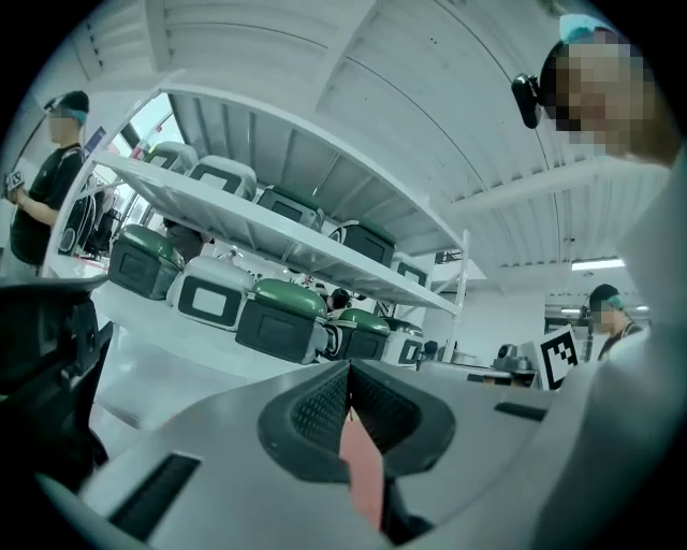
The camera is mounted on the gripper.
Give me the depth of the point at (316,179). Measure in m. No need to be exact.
0.80 m.
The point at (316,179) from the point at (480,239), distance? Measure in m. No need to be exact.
2.66 m or so.
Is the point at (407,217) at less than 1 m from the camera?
yes
